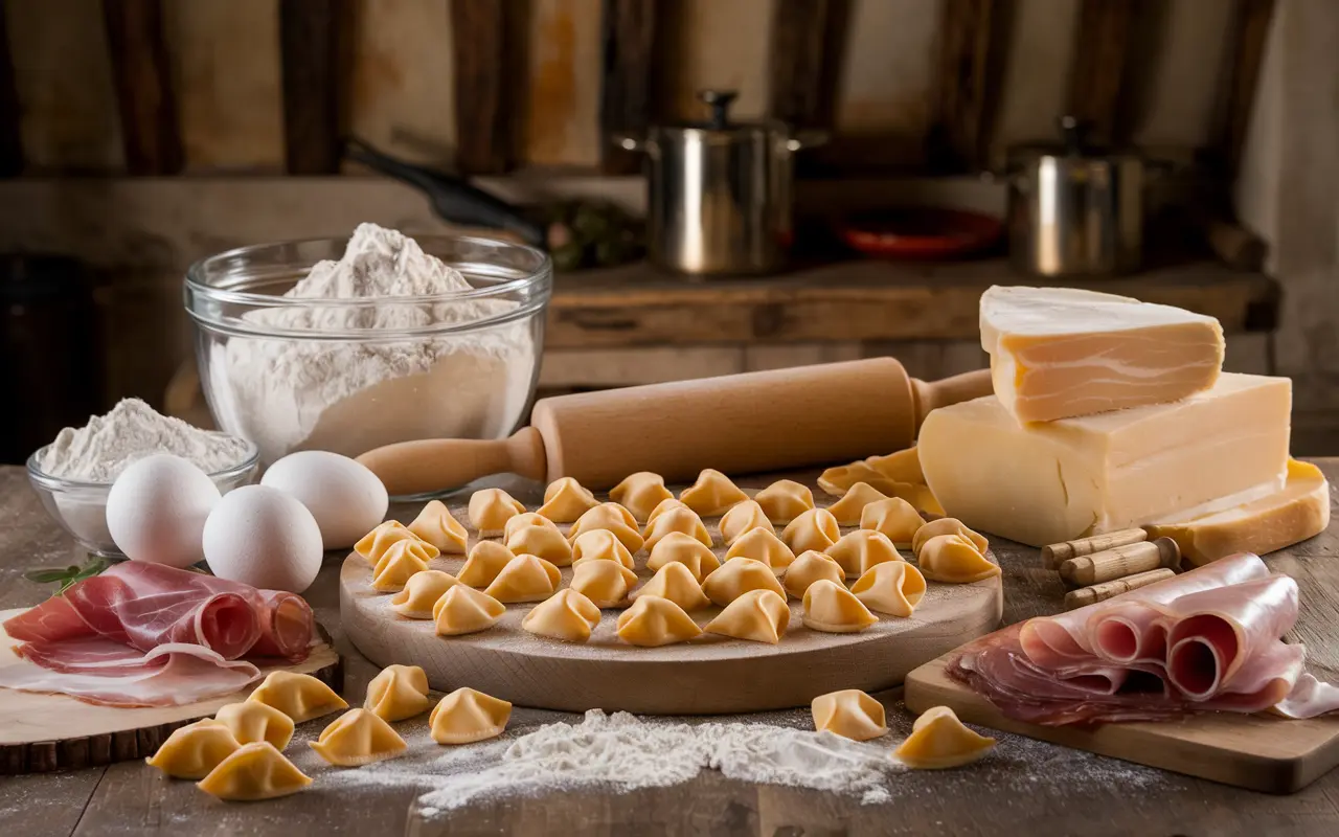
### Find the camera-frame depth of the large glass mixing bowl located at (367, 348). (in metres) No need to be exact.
1.23 metres

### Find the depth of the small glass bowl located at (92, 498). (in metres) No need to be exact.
1.14 metres

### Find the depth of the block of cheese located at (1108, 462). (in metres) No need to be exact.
1.12 metres

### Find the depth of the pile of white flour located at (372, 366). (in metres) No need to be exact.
1.23 metres

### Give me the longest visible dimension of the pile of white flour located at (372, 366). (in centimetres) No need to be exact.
17 centimetres

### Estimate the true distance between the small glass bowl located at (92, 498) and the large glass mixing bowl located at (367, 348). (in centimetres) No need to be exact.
17 centimetres

